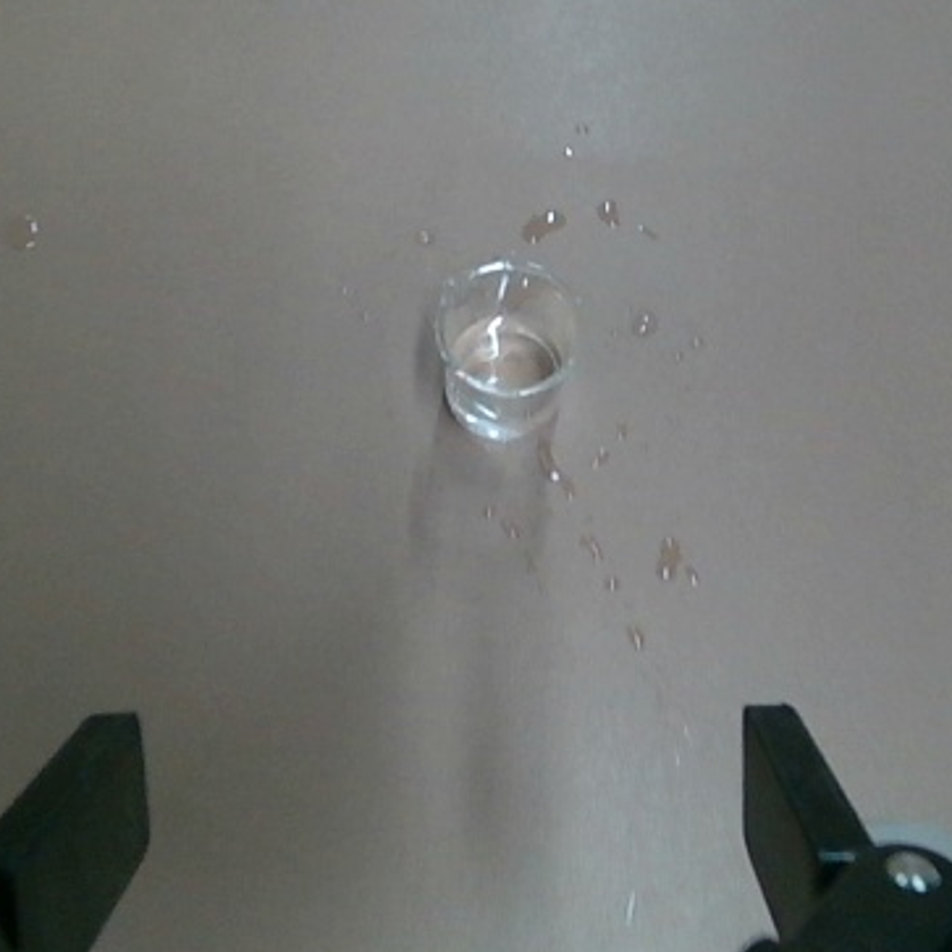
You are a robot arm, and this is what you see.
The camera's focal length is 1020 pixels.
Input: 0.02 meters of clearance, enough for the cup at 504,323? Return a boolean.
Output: false
